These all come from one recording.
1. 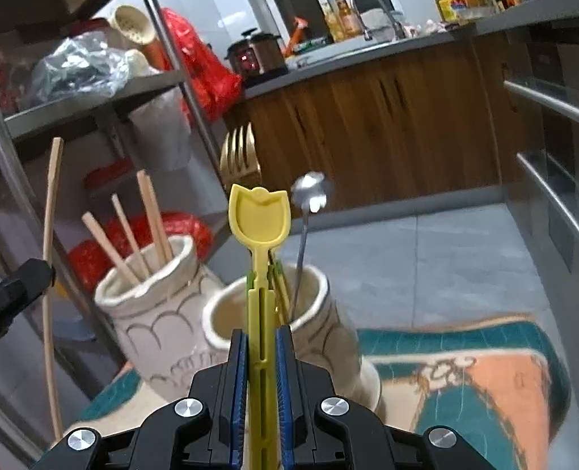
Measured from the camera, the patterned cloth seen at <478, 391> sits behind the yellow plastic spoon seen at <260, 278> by 0.081 meters.
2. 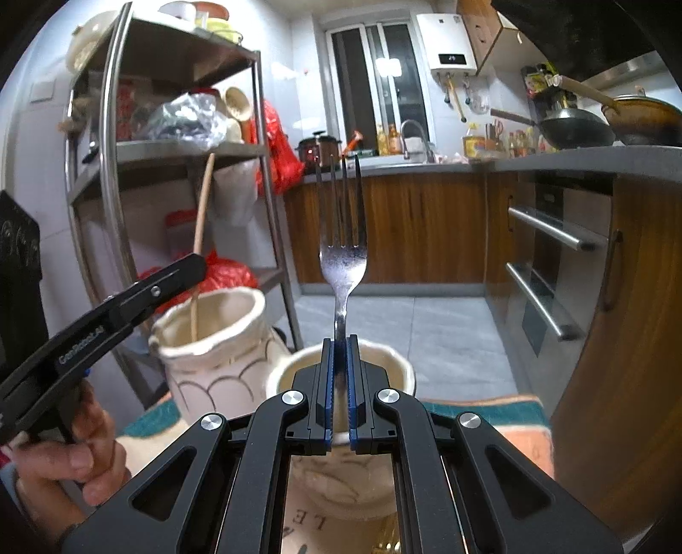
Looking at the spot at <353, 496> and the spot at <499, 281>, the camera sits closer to the spot at <353, 496>.
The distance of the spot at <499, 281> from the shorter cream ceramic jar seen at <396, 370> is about 1.192 meters.
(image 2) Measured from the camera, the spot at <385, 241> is 1.505 meters away.
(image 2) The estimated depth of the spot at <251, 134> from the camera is 1.051 meters.
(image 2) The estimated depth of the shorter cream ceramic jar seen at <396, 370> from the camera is 0.141 meters.
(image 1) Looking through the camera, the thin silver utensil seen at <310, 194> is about 0.223 meters away.
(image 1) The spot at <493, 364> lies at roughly 0.223 meters from the camera.
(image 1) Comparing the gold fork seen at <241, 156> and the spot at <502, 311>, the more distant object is the spot at <502, 311>.
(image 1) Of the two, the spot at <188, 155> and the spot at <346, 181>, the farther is the spot at <346, 181>.
